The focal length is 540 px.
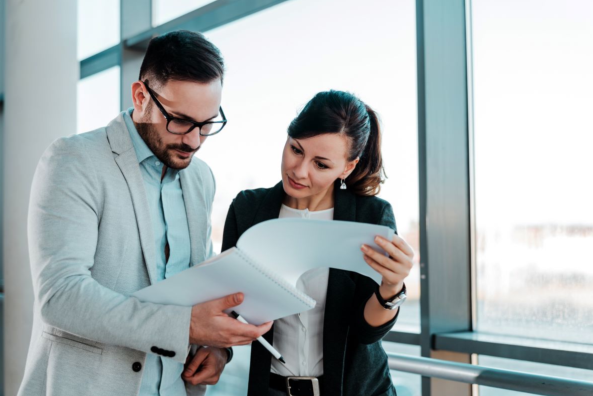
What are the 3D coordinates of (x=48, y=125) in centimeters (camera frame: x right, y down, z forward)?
(-162, -47, 353)

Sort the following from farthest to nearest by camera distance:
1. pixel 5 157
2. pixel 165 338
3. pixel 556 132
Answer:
pixel 5 157, pixel 556 132, pixel 165 338

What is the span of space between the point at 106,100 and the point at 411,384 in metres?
3.17

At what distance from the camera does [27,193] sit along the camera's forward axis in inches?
139

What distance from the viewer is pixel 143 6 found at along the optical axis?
373 centimetres

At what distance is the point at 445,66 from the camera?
7.48 ft

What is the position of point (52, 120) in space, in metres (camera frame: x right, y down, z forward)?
(-1.60, -0.51, 3.55)

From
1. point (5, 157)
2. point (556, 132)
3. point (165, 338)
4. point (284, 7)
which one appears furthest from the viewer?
point (5, 157)

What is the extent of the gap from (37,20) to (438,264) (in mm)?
2958

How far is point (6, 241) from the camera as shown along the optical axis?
3524 mm

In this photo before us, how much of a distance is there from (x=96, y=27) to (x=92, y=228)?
3546 millimetres

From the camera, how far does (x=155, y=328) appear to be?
1.18m

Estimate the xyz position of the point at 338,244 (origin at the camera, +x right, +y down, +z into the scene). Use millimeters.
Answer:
(90, 101, 1157)

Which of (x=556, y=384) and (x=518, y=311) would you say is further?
(x=518, y=311)

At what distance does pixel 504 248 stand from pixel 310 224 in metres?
1.38

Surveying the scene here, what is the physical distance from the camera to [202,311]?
3.90 ft

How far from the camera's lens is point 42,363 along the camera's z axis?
4.30 ft

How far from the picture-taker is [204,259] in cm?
157

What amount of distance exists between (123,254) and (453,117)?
153 cm

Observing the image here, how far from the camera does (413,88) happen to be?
2.46 m

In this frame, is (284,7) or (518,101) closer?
(518,101)

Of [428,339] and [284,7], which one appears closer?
[428,339]

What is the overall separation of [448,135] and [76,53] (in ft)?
8.63
